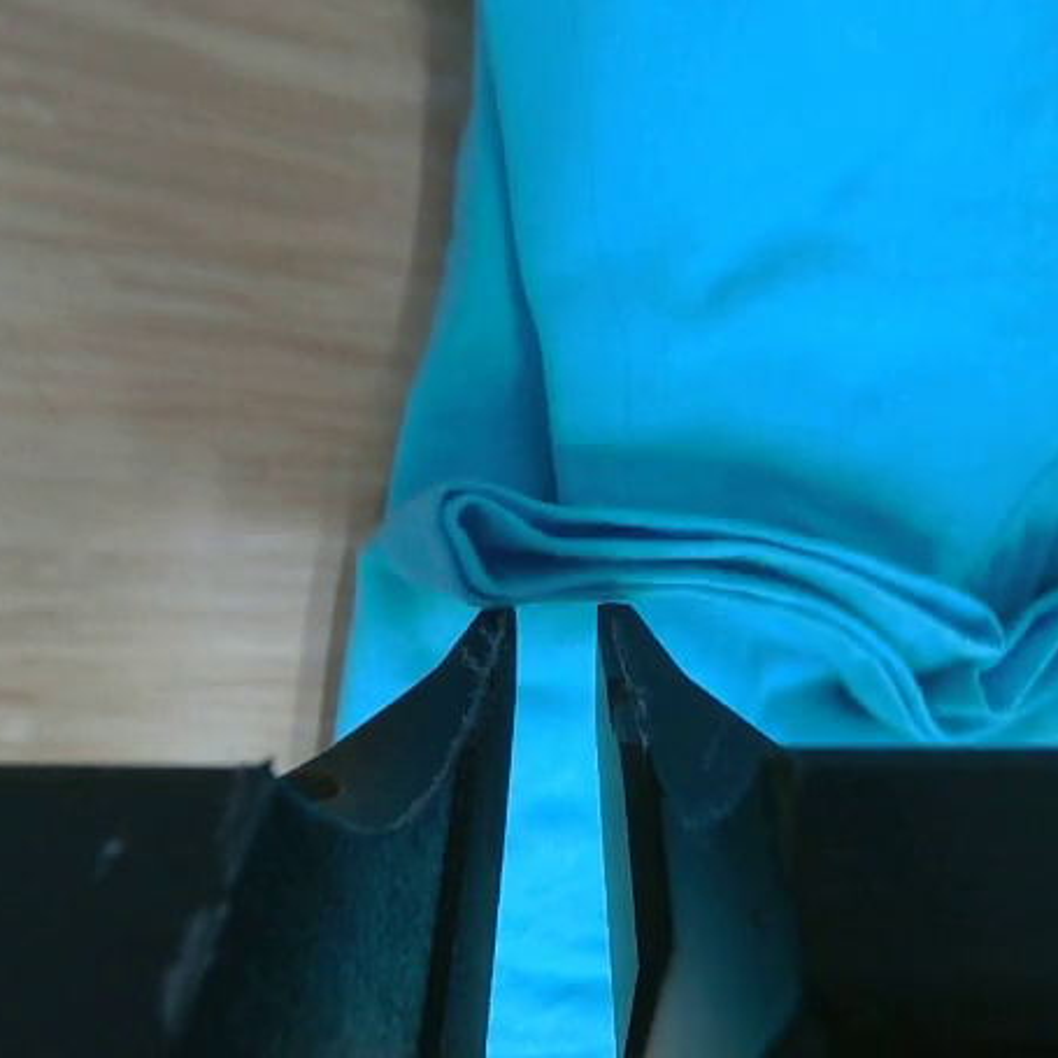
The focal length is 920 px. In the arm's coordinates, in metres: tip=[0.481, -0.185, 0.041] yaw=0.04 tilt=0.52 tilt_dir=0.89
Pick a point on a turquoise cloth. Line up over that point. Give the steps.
Turquoise cloth: at (882, 312)
Where the gripper would land: (541, 586)
Error right in the picture ≈ 0.066 m
Error up in the picture ≈ 0.040 m
Picture right, in the arm's axes = (cos(yaw), sin(yaw)) = (cos(0.04), sin(0.04)) = (0.999, 0.040)
Picture up, in the arm's axes = (-sin(yaw), cos(yaw)) = (-0.040, 0.999)
Move = error right × picture right + error up × picture up = 0.066 × (0.999, 0.040) + 0.040 × (-0.040, 0.999) = (0.064, 0.043) m
New position = tip + move = (0.481, -0.185) + (0.064, 0.043) = (0.545, -0.142) m
Length of the move = √(0.064² + 0.043²) = 0.077 m
Lined up before the move (within 0.02 m)? 0.077 ≥ 0.02, so no
